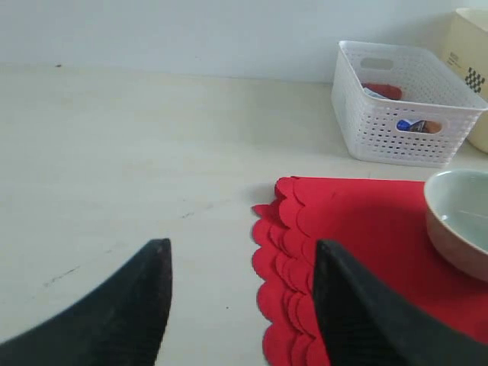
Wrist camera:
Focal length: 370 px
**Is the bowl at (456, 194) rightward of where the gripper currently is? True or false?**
true

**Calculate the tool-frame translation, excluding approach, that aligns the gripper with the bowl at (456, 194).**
right: 21.3 cm, down: 8.8 cm

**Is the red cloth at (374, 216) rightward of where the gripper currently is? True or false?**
true

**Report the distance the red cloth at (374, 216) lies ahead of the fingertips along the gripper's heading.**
24.6 cm

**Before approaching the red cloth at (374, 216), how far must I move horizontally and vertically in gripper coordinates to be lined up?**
right: 13.4 cm, down: 11.4 cm

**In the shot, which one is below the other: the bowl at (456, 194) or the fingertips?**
the fingertips

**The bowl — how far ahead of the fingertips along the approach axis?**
24.7 cm

